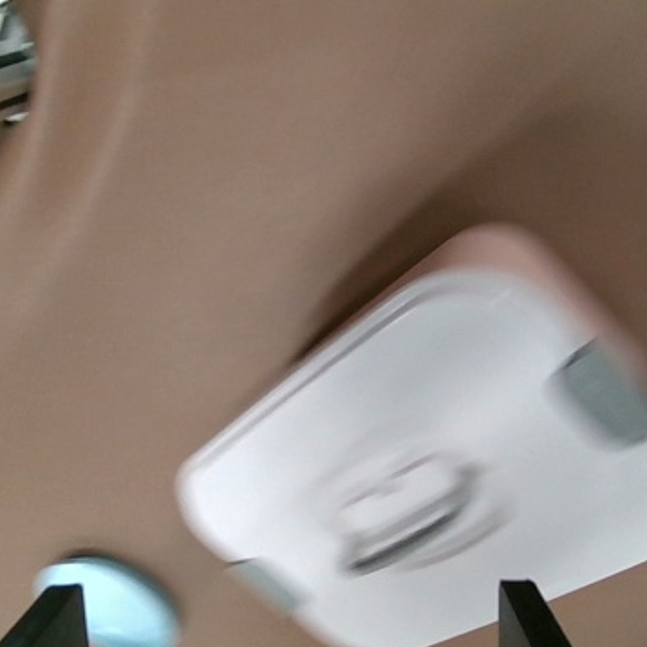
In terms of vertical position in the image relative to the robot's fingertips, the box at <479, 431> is further up.
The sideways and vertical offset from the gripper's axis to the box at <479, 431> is 9.8 cm to the right and 2.4 cm down.
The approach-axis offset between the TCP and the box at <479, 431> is 25.4 cm.
